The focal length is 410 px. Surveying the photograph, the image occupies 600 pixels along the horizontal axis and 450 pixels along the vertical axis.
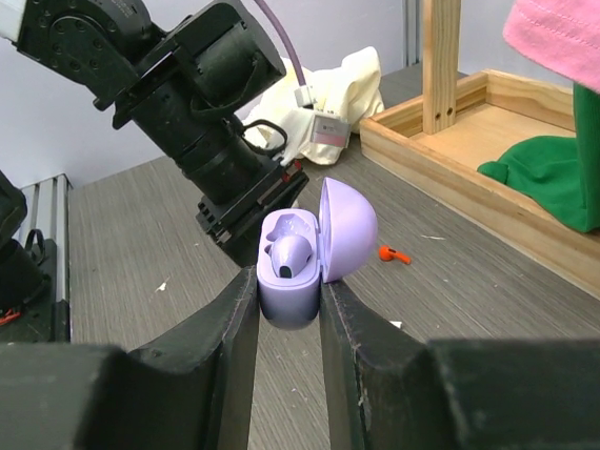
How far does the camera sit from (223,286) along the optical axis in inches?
16.86

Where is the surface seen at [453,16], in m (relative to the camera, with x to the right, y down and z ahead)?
(0.185, -0.253, 0.500)

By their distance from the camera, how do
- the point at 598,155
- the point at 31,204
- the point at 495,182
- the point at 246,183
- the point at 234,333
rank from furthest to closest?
the point at 31,204
the point at 495,182
the point at 246,183
the point at 598,155
the point at 234,333

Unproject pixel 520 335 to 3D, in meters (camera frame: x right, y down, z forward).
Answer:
(0.175, 0.088, 0.327)

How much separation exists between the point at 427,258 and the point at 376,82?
0.938 feet

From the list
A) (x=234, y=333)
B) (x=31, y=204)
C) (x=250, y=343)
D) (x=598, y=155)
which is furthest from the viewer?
(x=31, y=204)

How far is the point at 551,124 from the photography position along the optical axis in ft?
1.815

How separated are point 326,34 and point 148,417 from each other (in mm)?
829

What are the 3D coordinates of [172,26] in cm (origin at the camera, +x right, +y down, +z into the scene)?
(-20.7, -32.1, 66.5)

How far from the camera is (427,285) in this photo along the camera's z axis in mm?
383

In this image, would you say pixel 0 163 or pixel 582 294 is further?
pixel 0 163

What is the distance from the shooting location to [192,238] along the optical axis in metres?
0.502

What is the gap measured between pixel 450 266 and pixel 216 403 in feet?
1.192

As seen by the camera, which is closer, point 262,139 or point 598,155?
point 598,155

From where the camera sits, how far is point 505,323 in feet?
1.108

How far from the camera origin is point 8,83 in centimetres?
60.9

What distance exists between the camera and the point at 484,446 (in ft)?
0.095

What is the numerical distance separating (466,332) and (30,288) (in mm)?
439

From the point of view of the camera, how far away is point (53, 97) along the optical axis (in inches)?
25.27

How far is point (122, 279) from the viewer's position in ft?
1.520

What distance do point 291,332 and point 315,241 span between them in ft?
0.808

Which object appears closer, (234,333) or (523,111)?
(234,333)
